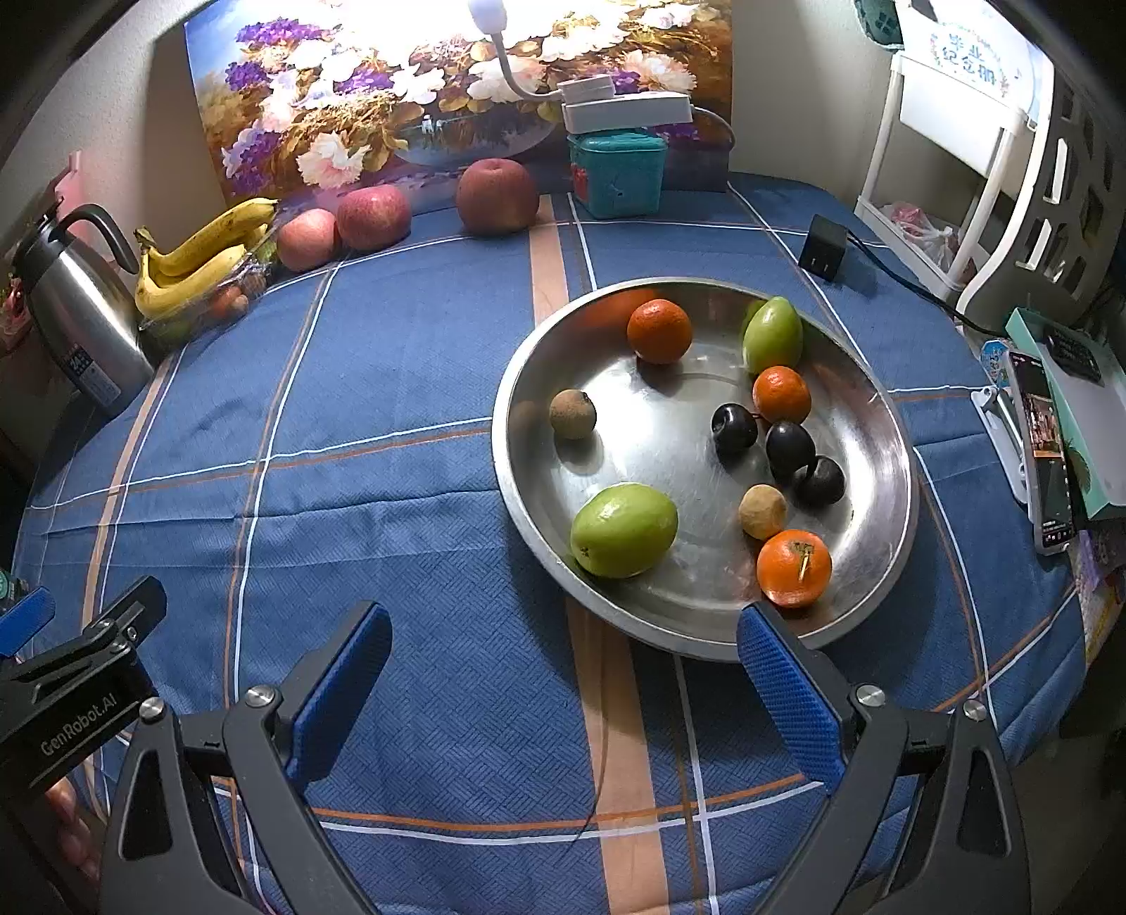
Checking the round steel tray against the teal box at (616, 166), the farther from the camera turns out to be the teal box.
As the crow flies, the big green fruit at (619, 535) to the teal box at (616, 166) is 13.1in.
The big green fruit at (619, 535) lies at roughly 6.6in from the camera.
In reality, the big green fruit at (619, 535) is 1.8in wide.
